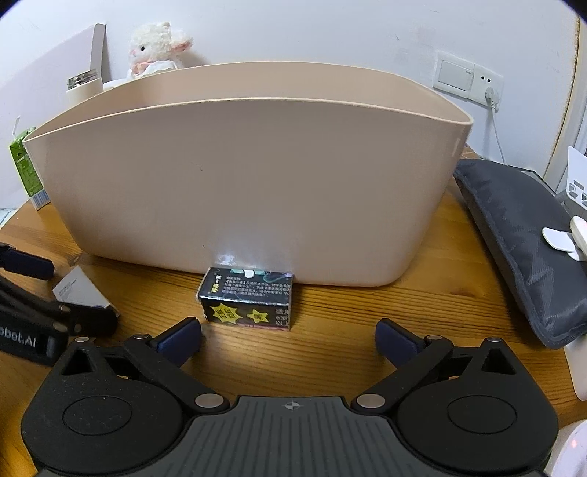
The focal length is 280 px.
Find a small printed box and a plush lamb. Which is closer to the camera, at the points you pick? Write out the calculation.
Small printed box: at (241, 297), depth ≈ 14.3 cm
Plush lamb: at (156, 47), depth ≈ 36.2 cm
Comparison: 14.3 < 36.2
Closer to the camera: small printed box
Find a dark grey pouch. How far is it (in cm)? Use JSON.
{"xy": [510, 206], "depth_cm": 18.4}
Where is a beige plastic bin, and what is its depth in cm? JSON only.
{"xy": [318, 171], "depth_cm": 10.6}
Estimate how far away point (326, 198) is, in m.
0.116
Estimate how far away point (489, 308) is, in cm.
16.5
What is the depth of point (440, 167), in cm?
10.2
